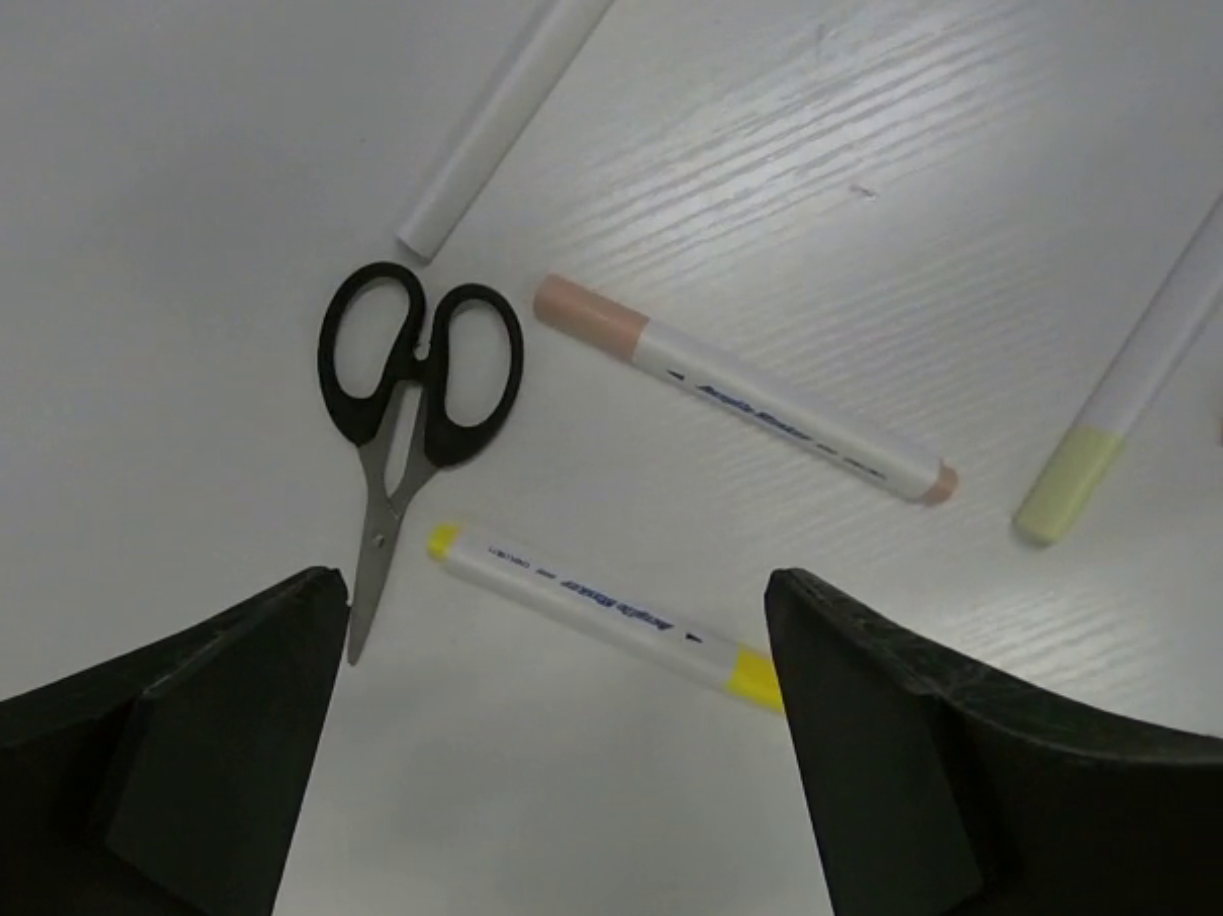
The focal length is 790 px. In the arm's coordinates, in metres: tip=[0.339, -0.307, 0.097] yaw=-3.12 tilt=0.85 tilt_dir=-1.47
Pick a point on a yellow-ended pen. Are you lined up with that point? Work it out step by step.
Yellow-ended pen: at (603, 615)
Where the gripper would land if lowered straight down: (585, 543)
Gap right in the picture ~ 0.006 m
Gap up in the picture ~ -0.020 m
Picture right, in the arm's axes = (cos(yaw), sin(yaw)) = (cos(-3.12), sin(-3.12)) = (-1.000, -0.022)
Picture up, in the arm's axes = (-sin(yaw), cos(yaw)) = (0.022, -1.000)
Move = gap right * picture right + gap up * picture up = 0.006 * (-1.000, -0.022) + (-0.020) * (0.022, -1.000) = (-0.006, 0.020) m
New position = tip + move = (0.339, -0.307) + (-0.006, 0.020) = (0.333, -0.287) m
Length of the move = sqrt((-0.006)**2 + 0.020**2) = 0.021 m
Lined up (within 0.02 m)? 0.021 >= 0.02, so no
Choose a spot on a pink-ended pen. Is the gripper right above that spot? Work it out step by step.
Pink-ended pen: at (738, 389)
Where the gripper would land if lowered straight down: (585, 543)
Gap right in the picture ~ 0.042 m
Gap up in the picture ~ 0.042 m
Picture right, in the arm's axes = (cos(yaw), sin(yaw)) = (cos(-3.12), sin(-3.12)) = (-1.000, -0.022)
Picture up, in the arm's axes = (-sin(yaw), cos(yaw)) = (0.022, -1.000)
Move = gap right * picture right + gap up * picture up = 0.042 * (-1.000, -0.022) + 0.042 * (0.022, -1.000) = (-0.041, -0.043) m
New position = tip + move = (0.339, -0.307) + (-0.041, -0.043) = (0.298, -0.350) m
Length of the move = sqrt((-0.041)**2 + (-0.043)**2) = 0.059 m
Lined up (within 0.02 m)? 0.059 >= 0.02, so no
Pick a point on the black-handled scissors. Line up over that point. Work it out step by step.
Black-handled scissors: at (411, 405)
Where the gripper would land if lowered straight down: (585, 543)
Gap right in the picture ~ -0.048 m
Gap up in the picture ~ 0.039 m
Picture right, in the arm's axes = (cos(yaw), sin(yaw)) = (cos(-3.12), sin(-3.12)) = (-1.000, -0.022)
Picture up, in the arm's axes = (-sin(yaw), cos(yaw)) = (0.022, -1.000)
Move = gap right * picture right + gap up * picture up = -0.048 * (-1.000, -0.022) + 0.039 * (0.022, -1.000) = (0.049, -0.038) m
New position = tip + move = (0.339, -0.307) + (0.049, -0.038) = (0.388, -0.345) m
Length of the move = sqrt(0.049**2 + (-0.038)**2) = 0.062 m
Lined up to begin with (within 0.02 m)? 0.062 >= 0.02, so no
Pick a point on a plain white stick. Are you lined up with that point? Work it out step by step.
Plain white stick: at (506, 122)
Where the gripper would land if lowered straight down: (585, 543)
Gap right in the picture ~ -0.020 m
Gap up in the picture ~ 0.113 m
Picture right, in the arm's axes = (cos(yaw), sin(yaw)) = (cos(-3.12), sin(-3.12)) = (-1.000, -0.022)
Picture up, in the arm's axes = (-sin(yaw), cos(yaw)) = (0.022, -1.000)
Move = gap right * picture right + gap up * picture up = -0.020 * (-1.000, -0.022) + 0.113 * (0.022, -1.000) = (0.022, -0.113) m
New position = tip + move = (0.339, -0.307) + (0.022, -0.113) = (0.361, -0.420) m
Length of the move = sqrt(0.022**2 + (-0.113)**2) = 0.115 m
Lined up (within 0.02 m)? 0.115 >= 0.02, so no
